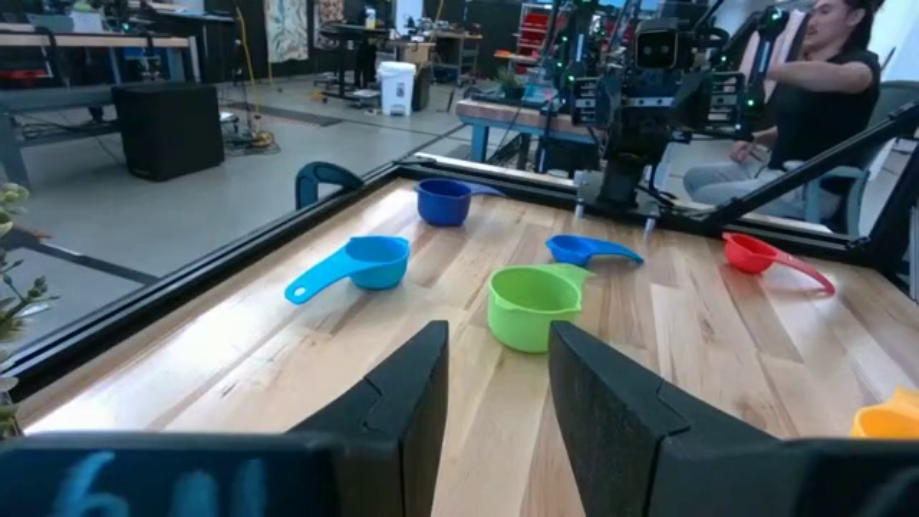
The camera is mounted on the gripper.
Operator: How far is the orange plastic cup at pixel (x=885, y=421) beyond where the jaws currently end, along the gripper axis?
[1] 7.3 cm [2] 15.8 cm [3] 34.5 cm [4] 75.4 cm
Robot: [2]
Operator: How much left-right adjustment before the fingers are lined up with the orange plastic cup at pixel (x=885, y=421)?
[1] left: 27.3 cm [2] right: 27.3 cm
Robot: [2]
Operator: In image terms, is the green plastic measuring cup at pixel (x=534, y=292) left of the end effector?
[1] No [2] Yes
Robot: [1]
